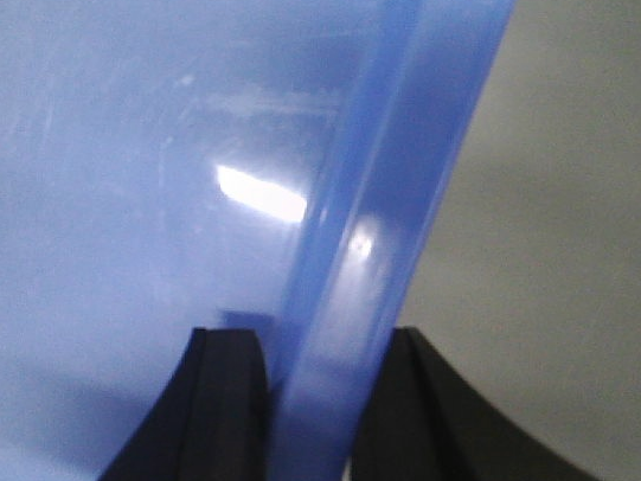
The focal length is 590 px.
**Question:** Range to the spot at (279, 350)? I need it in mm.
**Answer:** It's about 121 millimeters away.

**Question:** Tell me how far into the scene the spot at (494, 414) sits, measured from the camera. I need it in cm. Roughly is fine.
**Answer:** The camera is 8 centimeters from the spot at (494, 414).

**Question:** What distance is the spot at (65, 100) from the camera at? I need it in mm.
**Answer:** 142 millimeters from the camera.

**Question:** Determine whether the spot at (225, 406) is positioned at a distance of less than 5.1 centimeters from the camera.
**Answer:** Nope

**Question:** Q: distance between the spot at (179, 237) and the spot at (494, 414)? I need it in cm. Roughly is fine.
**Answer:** Best guess: 9 centimeters.

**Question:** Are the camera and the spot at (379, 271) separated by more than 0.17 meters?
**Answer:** Nope

